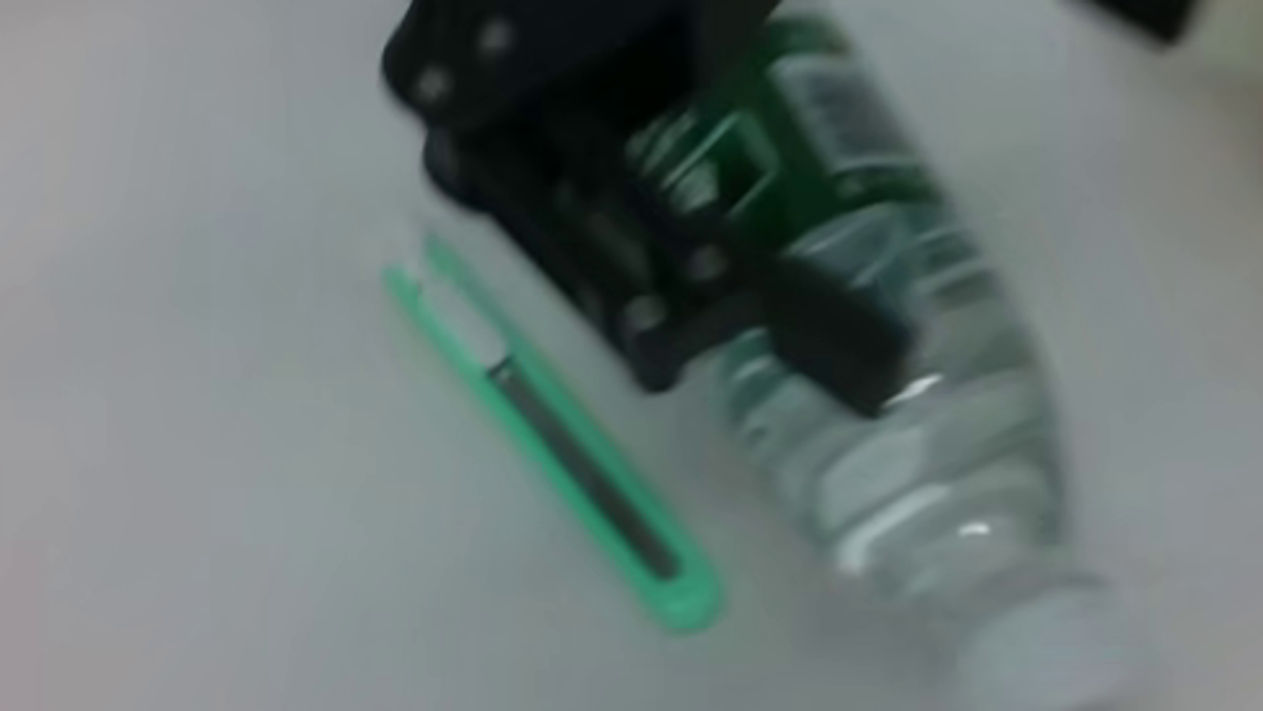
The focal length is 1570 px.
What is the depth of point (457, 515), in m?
0.347
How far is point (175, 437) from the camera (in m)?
0.370
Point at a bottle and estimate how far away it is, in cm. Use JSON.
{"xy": [929, 504], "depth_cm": 27.9}
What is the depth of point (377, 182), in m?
0.398
